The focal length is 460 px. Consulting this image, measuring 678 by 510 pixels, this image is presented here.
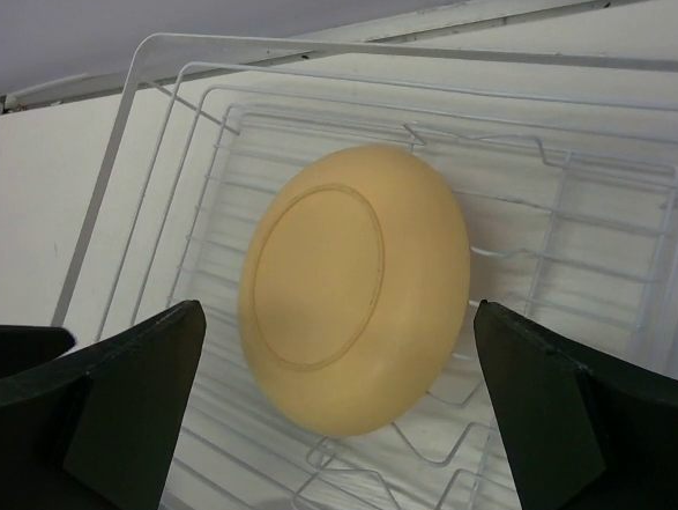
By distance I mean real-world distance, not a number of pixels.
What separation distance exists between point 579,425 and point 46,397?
93mm

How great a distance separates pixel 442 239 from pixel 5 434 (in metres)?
0.215

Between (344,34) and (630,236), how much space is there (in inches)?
11.48

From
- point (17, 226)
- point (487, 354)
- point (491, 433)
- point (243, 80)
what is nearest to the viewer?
point (487, 354)

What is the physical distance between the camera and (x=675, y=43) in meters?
0.307

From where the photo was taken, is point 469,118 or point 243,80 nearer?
point 469,118

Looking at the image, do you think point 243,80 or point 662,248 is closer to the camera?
point 662,248

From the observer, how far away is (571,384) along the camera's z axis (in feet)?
0.284

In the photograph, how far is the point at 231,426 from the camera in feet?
1.317

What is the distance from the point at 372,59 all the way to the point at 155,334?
358mm

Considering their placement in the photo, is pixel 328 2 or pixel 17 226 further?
pixel 17 226

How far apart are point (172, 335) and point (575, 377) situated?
0.320ft

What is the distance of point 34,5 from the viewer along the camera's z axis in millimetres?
431

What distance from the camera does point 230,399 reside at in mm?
405

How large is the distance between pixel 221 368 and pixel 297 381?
6.12 inches

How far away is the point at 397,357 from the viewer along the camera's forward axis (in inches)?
9.58

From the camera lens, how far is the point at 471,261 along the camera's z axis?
339mm

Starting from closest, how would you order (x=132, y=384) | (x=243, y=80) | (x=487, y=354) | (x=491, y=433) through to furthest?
1. (x=132, y=384)
2. (x=487, y=354)
3. (x=491, y=433)
4. (x=243, y=80)

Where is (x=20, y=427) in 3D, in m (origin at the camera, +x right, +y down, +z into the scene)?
(-0.047, 0.025, 0.066)

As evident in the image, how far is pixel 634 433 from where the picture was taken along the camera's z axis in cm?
6.8

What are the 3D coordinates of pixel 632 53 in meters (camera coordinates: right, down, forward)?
(0.207, -0.142, 0.317)

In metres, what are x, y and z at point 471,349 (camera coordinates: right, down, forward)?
(0.096, 0.068, 0.329)

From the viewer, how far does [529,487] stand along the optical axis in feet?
0.354
